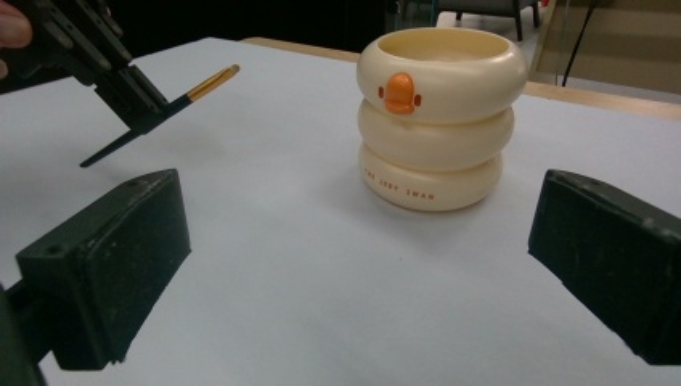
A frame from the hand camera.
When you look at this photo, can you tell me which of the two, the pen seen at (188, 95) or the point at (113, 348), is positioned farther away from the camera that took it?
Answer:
The pen seen at (188, 95)
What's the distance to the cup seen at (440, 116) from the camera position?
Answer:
~19.1 cm
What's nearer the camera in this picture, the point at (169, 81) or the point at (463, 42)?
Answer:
The point at (463, 42)
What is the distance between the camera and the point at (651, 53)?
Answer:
~116.1 cm
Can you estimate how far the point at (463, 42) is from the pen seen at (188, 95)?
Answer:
~19.1 cm
